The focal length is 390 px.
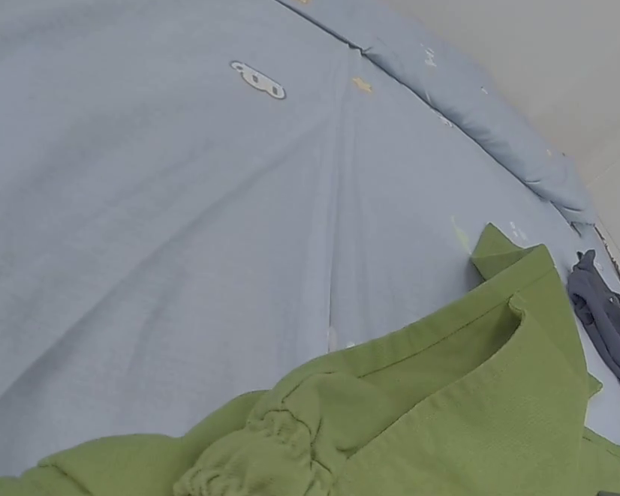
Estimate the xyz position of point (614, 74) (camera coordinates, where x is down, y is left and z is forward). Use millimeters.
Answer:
(-842, -1287, 1336)

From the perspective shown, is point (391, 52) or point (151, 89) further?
point (391, 52)

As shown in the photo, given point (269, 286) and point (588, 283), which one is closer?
point (269, 286)

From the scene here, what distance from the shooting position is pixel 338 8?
1.839 ft

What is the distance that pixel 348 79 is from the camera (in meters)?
0.467

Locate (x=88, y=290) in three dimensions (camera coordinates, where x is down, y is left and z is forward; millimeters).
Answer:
(14, 85, 145)

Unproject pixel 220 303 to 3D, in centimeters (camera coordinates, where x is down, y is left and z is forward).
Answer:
(2.4, 4.0, 17.4)

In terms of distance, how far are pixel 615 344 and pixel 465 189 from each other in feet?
1.026

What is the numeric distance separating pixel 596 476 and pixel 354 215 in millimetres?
306

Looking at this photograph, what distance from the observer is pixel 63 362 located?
0.407 ft

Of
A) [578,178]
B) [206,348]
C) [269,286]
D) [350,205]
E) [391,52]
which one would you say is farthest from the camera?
[578,178]

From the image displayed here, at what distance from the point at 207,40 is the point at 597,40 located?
74.16 inches

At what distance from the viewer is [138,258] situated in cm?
16.6

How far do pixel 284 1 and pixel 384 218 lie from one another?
403 millimetres

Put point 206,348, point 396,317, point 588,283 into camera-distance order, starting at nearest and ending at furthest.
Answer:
point 206,348 < point 396,317 < point 588,283

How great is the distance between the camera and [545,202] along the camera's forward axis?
80.1cm

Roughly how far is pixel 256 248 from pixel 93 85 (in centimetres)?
13.6

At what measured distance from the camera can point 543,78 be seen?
5.132 ft

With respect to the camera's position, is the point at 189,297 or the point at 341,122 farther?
the point at 341,122

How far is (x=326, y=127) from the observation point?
343 mm

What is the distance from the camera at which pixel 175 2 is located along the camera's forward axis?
0.337m

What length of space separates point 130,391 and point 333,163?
0.230m

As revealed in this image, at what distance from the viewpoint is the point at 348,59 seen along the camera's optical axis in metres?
0.522
